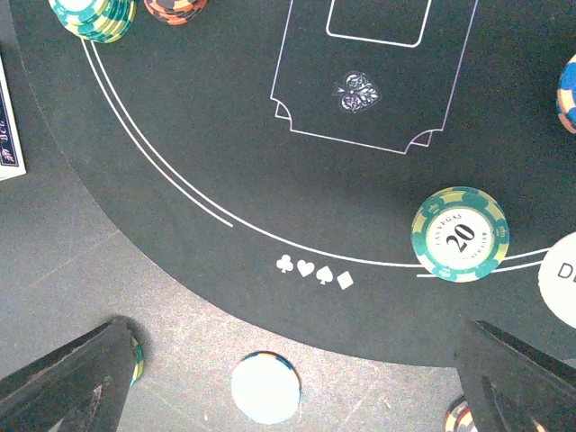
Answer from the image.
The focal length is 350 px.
Q1. After a quarter turn clockwise, is the white disc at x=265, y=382 below or above the green chip at x=461, y=234?
A1. above

Q2. After a 180-degree roll of the camera about its lens axis, is the green chip at x=461, y=234 pictured to the right or left of the white disc?
A2. left

